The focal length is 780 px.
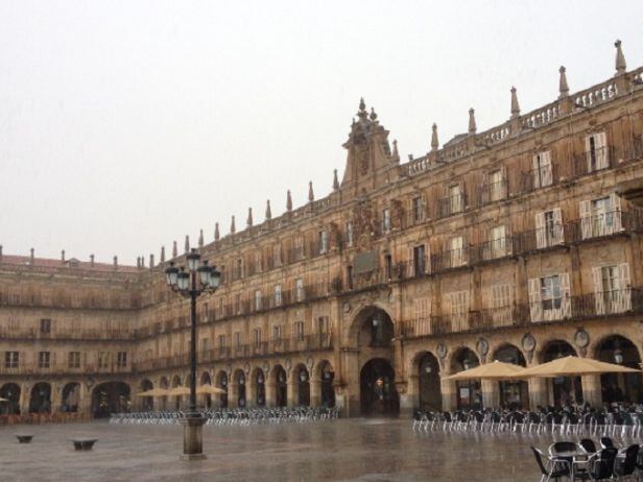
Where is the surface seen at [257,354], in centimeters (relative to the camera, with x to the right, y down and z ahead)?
(-428, 757, 5223)

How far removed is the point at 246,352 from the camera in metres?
53.9

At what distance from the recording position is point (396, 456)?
58.7 ft

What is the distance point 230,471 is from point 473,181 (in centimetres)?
2408

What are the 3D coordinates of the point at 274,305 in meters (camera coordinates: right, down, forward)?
(-3.19, 4.33, 52.63)

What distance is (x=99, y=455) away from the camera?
21.5 m

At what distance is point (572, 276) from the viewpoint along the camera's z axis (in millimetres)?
31526

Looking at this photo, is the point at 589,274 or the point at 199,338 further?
the point at 199,338

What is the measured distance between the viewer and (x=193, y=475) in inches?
595

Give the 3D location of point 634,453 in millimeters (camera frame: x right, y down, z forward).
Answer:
(4256, 2893, 10449)

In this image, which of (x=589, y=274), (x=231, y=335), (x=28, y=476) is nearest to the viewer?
(x=28, y=476)

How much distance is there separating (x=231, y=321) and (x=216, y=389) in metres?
12.9

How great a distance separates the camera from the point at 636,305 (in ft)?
94.0

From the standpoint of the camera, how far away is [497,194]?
3547 centimetres

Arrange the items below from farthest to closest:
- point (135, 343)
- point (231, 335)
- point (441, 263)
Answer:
point (135, 343)
point (231, 335)
point (441, 263)

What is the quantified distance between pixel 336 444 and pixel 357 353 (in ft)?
72.9

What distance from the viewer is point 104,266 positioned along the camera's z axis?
7963 centimetres

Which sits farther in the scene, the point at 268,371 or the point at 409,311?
the point at 268,371

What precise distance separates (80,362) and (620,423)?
54.1 m

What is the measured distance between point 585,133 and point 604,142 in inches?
41.6

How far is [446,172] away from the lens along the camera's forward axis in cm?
3845

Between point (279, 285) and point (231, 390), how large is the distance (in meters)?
9.10

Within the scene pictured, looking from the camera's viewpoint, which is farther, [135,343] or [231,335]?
[135,343]
